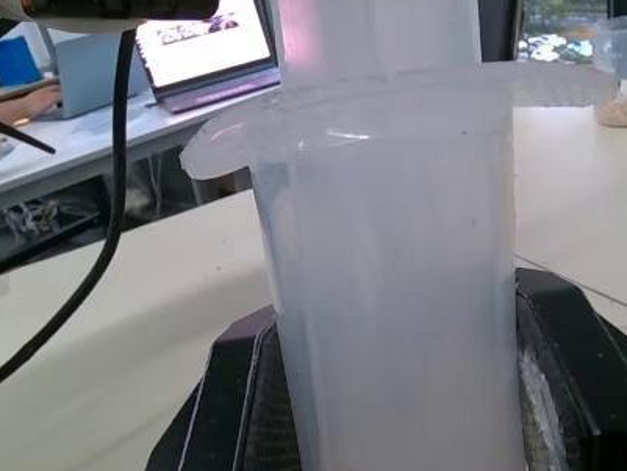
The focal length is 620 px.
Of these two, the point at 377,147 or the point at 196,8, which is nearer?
the point at 377,147

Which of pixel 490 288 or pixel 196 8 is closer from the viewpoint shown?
pixel 490 288

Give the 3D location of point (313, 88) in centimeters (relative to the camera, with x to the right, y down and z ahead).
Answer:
(0.0, -1.7, 7.4)

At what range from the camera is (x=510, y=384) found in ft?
0.262

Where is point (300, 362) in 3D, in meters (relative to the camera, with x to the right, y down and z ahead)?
(-0.002, 0.016, 0.080)

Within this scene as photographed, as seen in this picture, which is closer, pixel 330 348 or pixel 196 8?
pixel 330 348

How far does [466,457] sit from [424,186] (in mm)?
36

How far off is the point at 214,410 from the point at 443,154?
4.0 centimetres

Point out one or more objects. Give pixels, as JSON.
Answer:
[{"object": "clear barrel", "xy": [394, 377]}]

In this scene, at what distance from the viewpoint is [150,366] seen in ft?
1.144

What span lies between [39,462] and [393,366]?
0.271 m

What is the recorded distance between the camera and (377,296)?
0.075 meters

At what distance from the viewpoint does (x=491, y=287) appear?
0.078 metres

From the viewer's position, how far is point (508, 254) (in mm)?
80

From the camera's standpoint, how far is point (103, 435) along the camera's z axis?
0.987ft

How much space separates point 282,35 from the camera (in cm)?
8.4

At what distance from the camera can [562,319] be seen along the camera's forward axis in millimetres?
73

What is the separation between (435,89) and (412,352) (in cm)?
3.1
